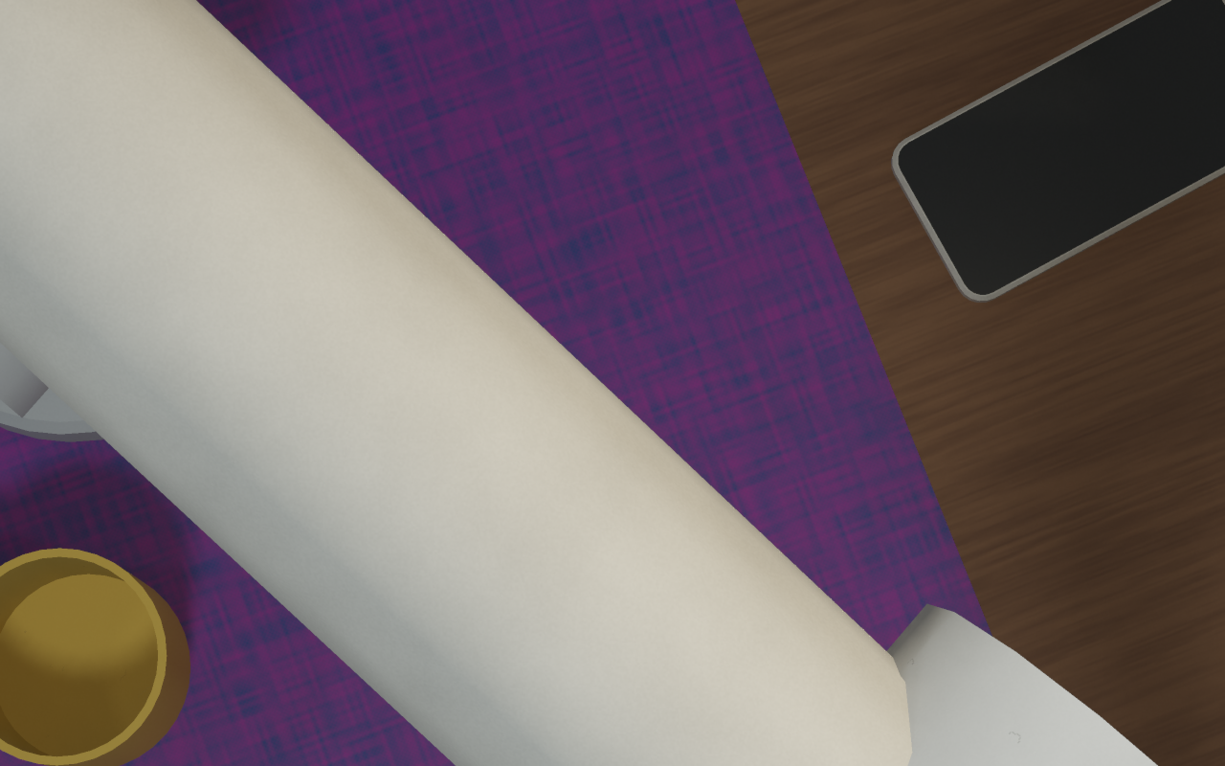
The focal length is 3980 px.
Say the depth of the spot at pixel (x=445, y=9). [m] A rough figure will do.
1.5
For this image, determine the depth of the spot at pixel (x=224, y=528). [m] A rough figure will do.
0.8
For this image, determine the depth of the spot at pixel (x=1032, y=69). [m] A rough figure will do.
1.5
